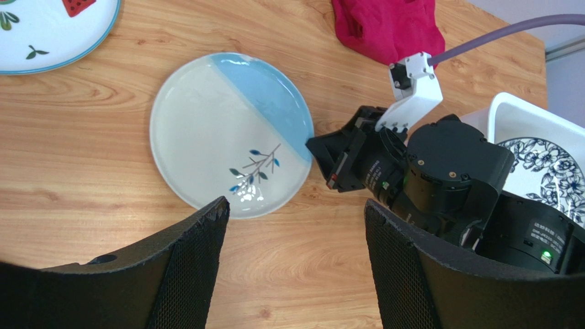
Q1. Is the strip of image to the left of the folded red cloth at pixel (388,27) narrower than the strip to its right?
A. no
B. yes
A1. A.

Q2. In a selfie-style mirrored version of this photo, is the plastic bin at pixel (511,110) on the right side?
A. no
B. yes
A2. A.

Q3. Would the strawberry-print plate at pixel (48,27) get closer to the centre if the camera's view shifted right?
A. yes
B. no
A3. B.

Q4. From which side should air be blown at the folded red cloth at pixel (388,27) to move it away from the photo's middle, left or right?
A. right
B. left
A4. B.

